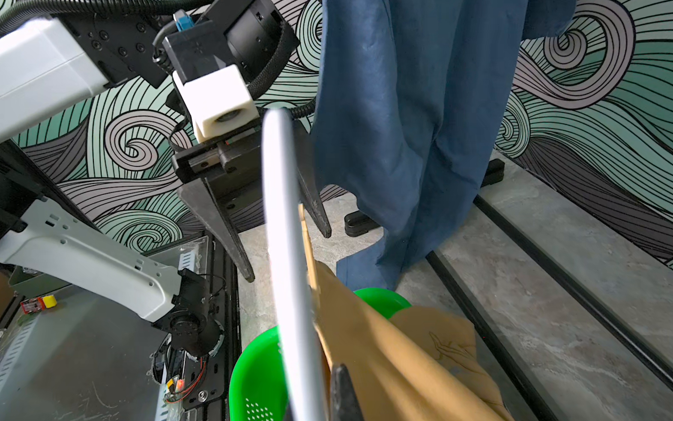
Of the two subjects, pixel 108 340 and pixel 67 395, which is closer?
pixel 67 395

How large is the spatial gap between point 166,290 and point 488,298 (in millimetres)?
513

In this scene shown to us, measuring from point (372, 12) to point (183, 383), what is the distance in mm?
557

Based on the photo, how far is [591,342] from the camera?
0.43m

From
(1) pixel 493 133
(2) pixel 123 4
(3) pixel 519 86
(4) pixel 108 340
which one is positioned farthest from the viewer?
(3) pixel 519 86

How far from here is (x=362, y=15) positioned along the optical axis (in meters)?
0.22

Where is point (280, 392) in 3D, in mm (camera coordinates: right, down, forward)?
(-88, 261, 436)

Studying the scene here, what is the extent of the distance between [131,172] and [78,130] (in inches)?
4.55

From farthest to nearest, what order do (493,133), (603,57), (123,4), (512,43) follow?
(603,57) > (493,133) > (512,43) > (123,4)

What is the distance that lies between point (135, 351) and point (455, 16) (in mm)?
740

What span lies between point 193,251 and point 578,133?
2.886 ft

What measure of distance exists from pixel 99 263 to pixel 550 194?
81.3 cm

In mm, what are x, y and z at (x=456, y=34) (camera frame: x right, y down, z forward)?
(156, -217, 397)

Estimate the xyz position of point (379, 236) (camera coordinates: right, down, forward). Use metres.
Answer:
(0.093, 0.054, 0.642)

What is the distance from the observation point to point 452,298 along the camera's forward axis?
51.1cm

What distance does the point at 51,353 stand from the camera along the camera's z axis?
565 mm

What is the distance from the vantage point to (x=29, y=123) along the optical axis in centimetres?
23.1

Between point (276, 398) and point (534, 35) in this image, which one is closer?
point (276, 398)

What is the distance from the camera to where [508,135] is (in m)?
0.77

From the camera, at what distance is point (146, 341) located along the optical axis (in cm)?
54.8

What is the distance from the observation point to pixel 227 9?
0.20 meters

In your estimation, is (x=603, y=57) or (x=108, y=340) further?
(x=108, y=340)

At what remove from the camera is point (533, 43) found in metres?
0.63
